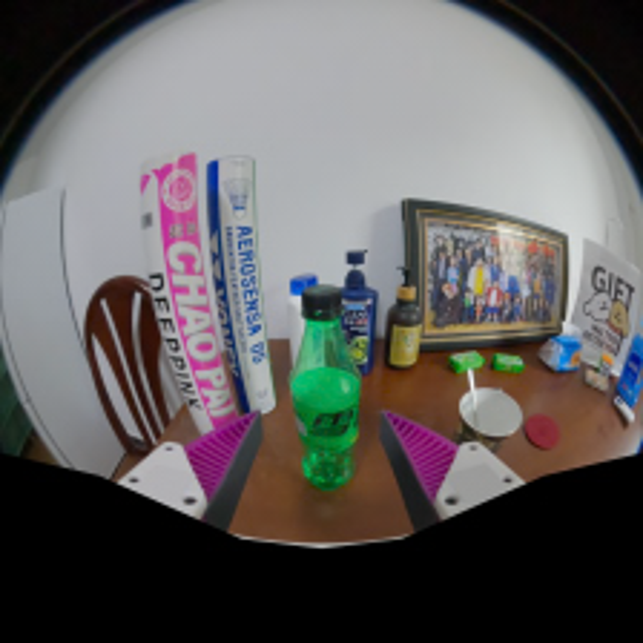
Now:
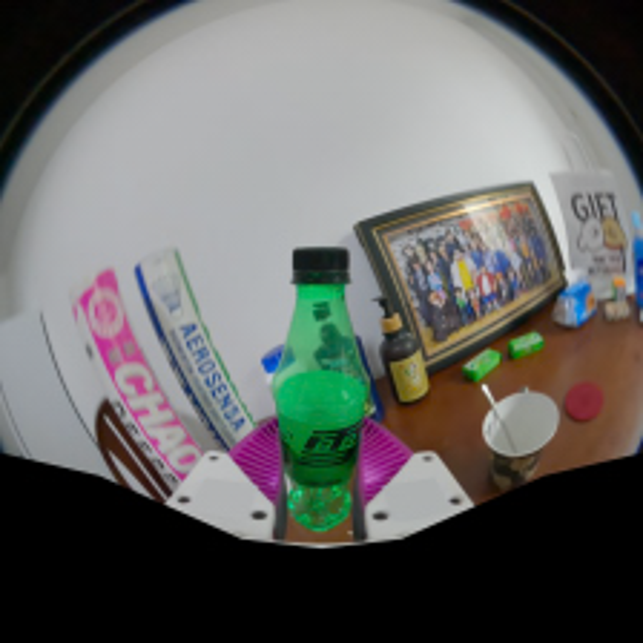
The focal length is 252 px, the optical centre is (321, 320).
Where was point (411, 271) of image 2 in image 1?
[436, 258]
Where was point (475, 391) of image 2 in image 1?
[452, 380]
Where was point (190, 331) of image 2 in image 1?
[245, 233]
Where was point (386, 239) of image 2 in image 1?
[425, 222]
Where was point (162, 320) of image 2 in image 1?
[222, 215]
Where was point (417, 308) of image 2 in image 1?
[430, 291]
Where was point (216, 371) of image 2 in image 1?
[254, 276]
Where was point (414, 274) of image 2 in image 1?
[438, 261]
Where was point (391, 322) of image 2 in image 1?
[407, 291]
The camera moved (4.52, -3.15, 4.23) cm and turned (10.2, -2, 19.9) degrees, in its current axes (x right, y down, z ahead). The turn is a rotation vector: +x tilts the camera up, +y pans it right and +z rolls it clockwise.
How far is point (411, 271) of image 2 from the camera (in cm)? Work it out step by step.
Match in image 1: (436, 258)
Lens distortion: too large to triangulate
Estimated depth ≈ 49.5 cm
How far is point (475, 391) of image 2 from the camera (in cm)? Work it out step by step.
Match in image 1: (452, 380)
Lens distortion: too large to triangulate
Estimated depth ≈ 38.2 cm
